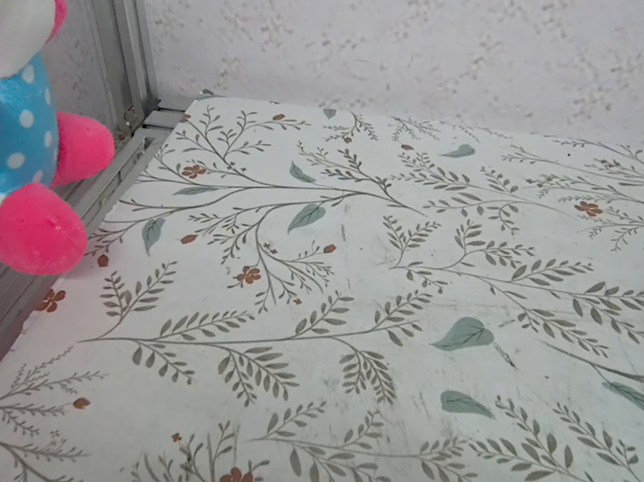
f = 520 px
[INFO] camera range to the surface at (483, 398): 23 cm
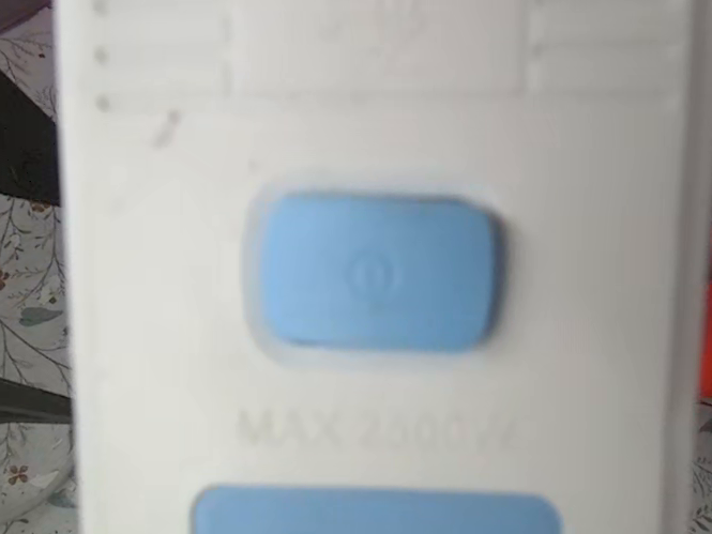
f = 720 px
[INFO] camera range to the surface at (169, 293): 6 cm
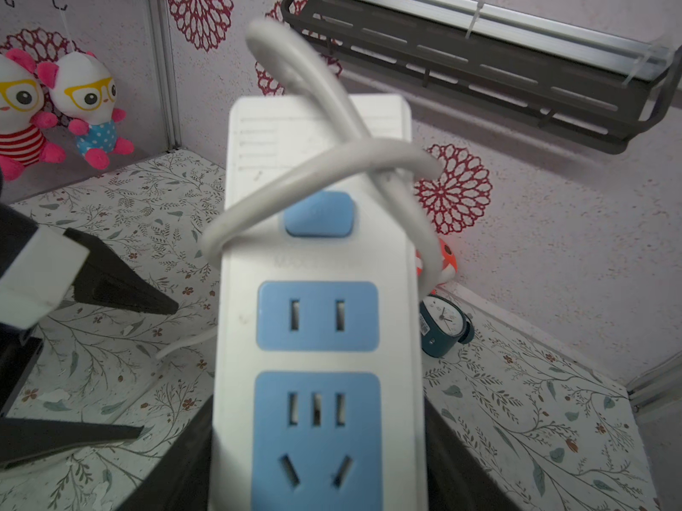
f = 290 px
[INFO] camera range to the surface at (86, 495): 27 cm
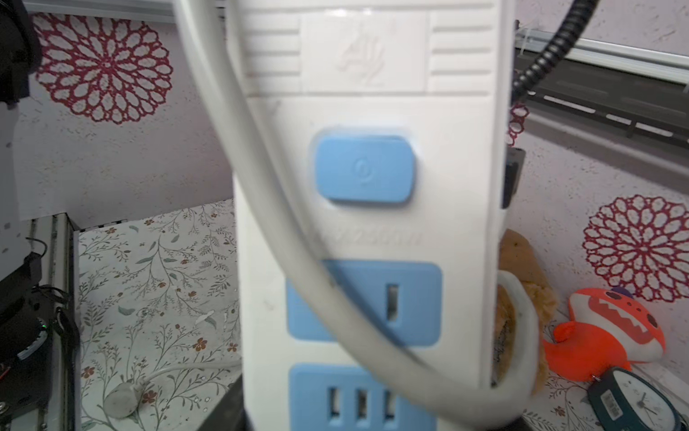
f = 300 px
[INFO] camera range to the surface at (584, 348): 45 cm
